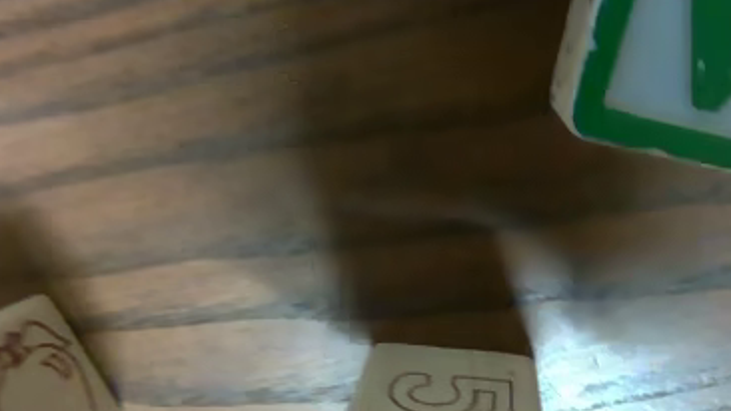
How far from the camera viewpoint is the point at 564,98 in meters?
0.080

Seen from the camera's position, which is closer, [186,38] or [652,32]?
[652,32]

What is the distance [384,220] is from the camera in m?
0.111

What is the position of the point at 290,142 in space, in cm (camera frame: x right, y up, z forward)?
(-1.2, 1.0, 11.1)

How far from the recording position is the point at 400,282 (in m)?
0.113

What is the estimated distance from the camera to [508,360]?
110 mm

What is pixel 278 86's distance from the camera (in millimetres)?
109

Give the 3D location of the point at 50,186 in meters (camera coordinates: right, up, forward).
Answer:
(-0.055, 0.003, 0.122)

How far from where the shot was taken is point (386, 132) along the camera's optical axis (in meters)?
0.107

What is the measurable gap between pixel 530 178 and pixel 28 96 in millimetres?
86

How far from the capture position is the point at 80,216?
12.3 centimetres

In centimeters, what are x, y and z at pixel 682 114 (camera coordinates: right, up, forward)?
(3.5, 1.0, 6.9)

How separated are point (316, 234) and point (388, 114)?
24 mm

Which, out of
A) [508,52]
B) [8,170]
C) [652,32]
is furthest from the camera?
[8,170]

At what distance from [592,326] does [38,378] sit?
0.097m

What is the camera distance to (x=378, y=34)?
0.104 metres

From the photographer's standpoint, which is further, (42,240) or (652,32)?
(42,240)

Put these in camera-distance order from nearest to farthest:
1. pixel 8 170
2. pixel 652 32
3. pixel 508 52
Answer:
pixel 652 32 → pixel 508 52 → pixel 8 170

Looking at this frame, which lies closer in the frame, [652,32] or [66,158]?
[652,32]

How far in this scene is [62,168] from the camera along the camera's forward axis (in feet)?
0.396

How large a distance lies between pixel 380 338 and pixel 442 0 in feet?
0.191

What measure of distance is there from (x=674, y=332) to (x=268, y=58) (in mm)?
82

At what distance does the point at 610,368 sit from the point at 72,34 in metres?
0.107
